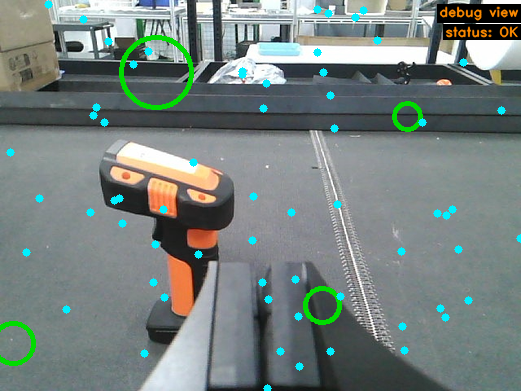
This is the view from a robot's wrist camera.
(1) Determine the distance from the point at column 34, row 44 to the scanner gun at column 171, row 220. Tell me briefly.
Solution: Just about 99.6 cm.
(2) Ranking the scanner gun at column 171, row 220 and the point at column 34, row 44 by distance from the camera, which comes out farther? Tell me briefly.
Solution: I'd go with the point at column 34, row 44.
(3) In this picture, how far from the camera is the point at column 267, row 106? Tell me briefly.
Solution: Maybe 93.6 cm.
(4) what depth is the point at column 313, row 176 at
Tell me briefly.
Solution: I'd estimate 71.6 cm.
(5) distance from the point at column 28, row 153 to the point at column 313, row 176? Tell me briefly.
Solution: My estimate is 57.8 cm.
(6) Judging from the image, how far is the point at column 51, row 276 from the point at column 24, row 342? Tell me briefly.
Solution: About 10.0 cm.
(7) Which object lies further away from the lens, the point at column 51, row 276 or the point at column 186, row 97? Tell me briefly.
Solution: The point at column 186, row 97 is farther.
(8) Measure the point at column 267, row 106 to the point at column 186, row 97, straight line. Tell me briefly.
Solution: It's about 19.1 cm.
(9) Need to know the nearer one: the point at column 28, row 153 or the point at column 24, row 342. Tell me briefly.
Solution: The point at column 24, row 342.
